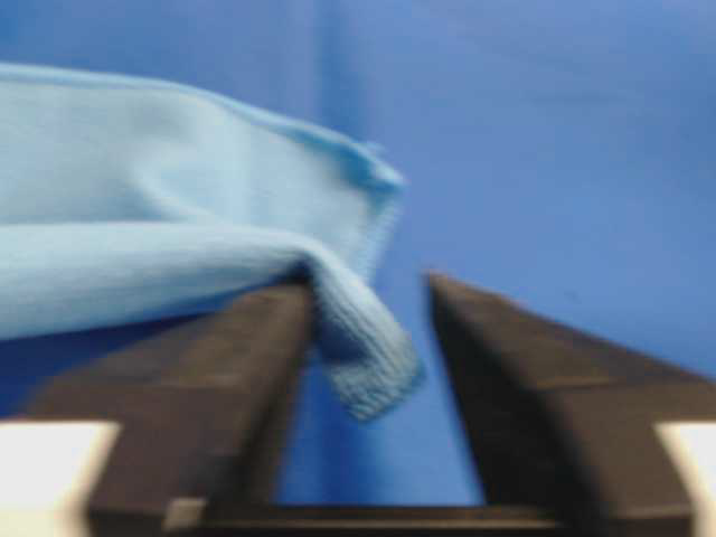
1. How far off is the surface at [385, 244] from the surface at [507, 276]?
About 4.2 centimetres
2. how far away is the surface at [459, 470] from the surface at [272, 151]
About 11.4 centimetres
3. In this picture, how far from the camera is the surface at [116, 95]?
About 22.7 centimetres
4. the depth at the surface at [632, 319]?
About 23.7 centimetres
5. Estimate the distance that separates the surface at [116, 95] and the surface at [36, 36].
About 3.8 centimetres
